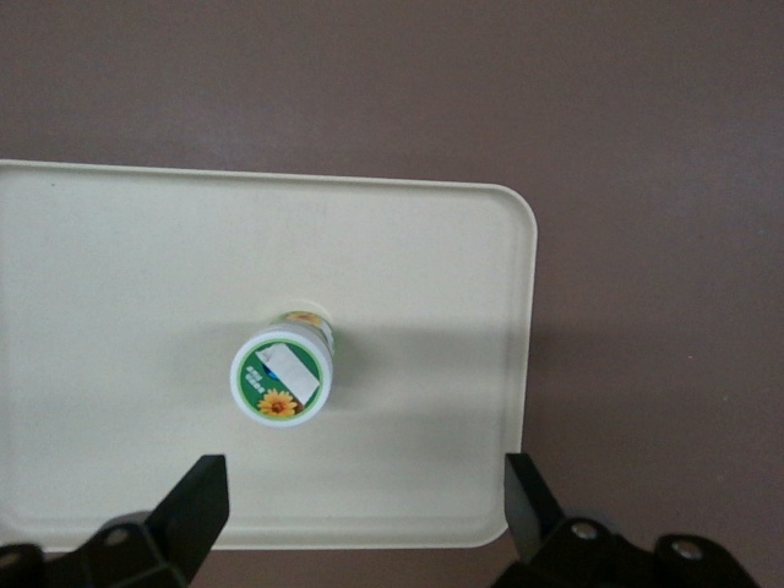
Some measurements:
lateral gap to the green-and-yellow label @ 286,379: left by 5.0 cm
